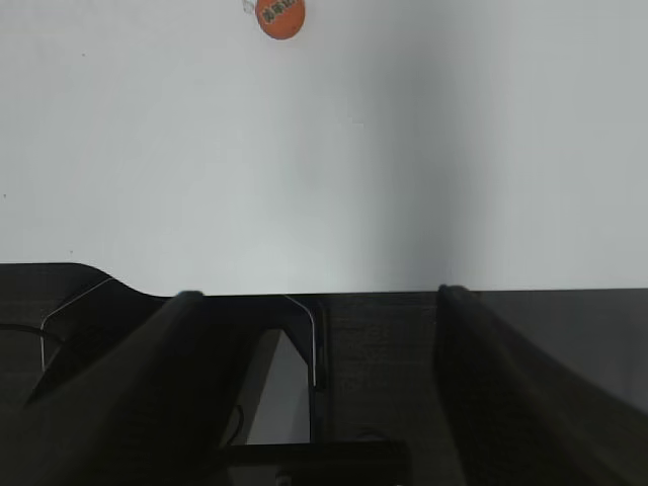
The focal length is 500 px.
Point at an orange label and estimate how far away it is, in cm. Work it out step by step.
Position in the image: (281, 17)
Edge pixels: (258, 19), (304, 19)
Size in the image = 304 - 258 = 46 px
Physical size ≈ 2.7 cm
Distance from the camera = focal length * physical size / size in the image = 500 * 2.7 / 46 = 29.3 cm
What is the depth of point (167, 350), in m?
0.094
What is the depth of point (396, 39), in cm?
30.9
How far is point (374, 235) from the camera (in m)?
0.323
